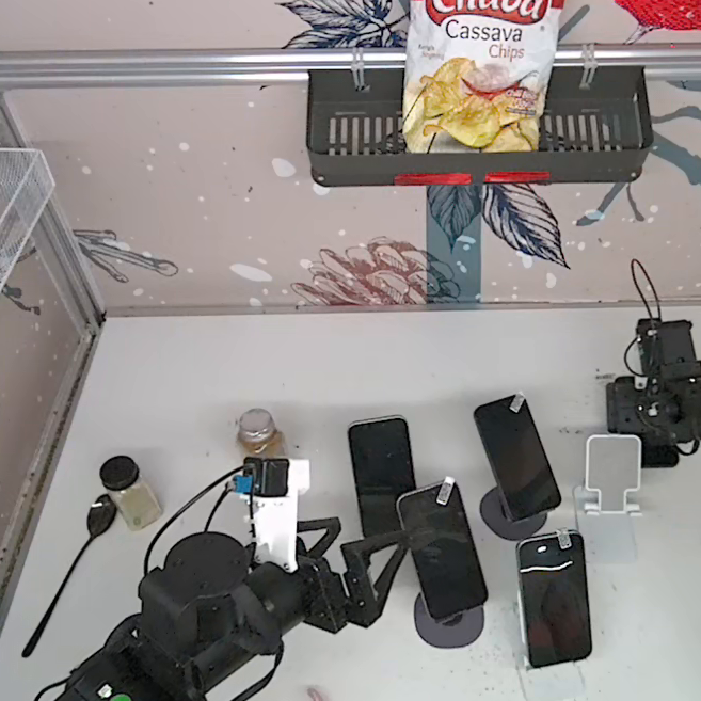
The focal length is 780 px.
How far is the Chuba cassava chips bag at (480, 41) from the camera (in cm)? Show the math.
Opposite edges: (406, 34), (555, 48)
Physical size ≈ 16.7 cm
Size in the image = √((555 - 406)² + (48 - 34)²) = 150 px
Depth = focal length × physical size / size in the image = 780 × 16.7 / 150 = 86.8 cm
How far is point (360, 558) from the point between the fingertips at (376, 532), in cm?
10.2
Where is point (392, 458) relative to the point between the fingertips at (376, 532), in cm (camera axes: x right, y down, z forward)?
0.8, -4.9, 18.3
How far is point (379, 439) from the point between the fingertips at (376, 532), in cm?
19.2
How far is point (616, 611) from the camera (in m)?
0.920
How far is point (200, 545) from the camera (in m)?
0.549
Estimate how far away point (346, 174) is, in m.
0.934
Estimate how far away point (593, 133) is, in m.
0.958
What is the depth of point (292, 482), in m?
0.634
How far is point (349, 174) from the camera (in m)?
0.934
